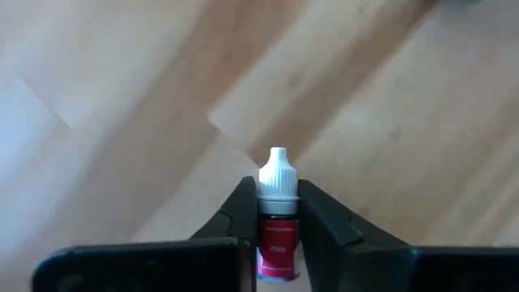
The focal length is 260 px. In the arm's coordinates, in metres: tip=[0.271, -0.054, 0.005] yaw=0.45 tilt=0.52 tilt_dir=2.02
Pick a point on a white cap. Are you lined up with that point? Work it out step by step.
White cap: pixel (277, 172)
Going straight down, the gripper lands at: (285, 195)
Gap right in the image ≈ -0.005 m
Gap up in the image ≈ 0.008 m
Image right, in the arm's axes = (cos(yaw), sin(yaw)) = (cos(0.45), sin(0.45)) = (0.900, 0.435)
Image up, in the arm's axes = (-sin(yaw), cos(yaw)) = (-0.435, 0.900)
Move = gap right × image right + gap up × image up = -0.005 × (0.900, 0.435) + 0.008 × (-0.435, 0.900) = (-0.008, 0.005) m
New position = tip + move = (0.271, -0.054) + (-0.008, 0.005) = (0.263, -0.049) m
Length of the move = √((-0.008)² + 0.005²) = 0.009 m
Lined up (within 0.02 m)? 0.009 < 0.02, so yes
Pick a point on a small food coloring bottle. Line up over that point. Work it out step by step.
Small food coloring bottle: pixel (277, 213)
Going straight down, the gripper lands at: (285, 195)
Gap right in the image ≈ -0.005 m
Gap up in the image ≈ -0.006 m
Image right, in the arm's axes = (cos(yaw), sin(yaw)) = (cos(0.45), sin(0.45)) = (0.900, 0.435)
Image up, in the arm's axes = (-sin(yaw), cos(yaw)) = (-0.435, 0.900)
Move = gap right × image right + gap up × image up = -0.005 × (0.900, 0.435) + (-0.006) × (-0.435, 0.900) = (-0.002, -0.008) m
New position = tip + move = (0.271, -0.054) + (-0.002, -0.008) = (0.269, -0.062) m
Length of the move = √((-0.002)² + (-0.008)²) = 0.008 m
Lined up before moving (within 0.02 m)? 0.008 < 0.02, so yes
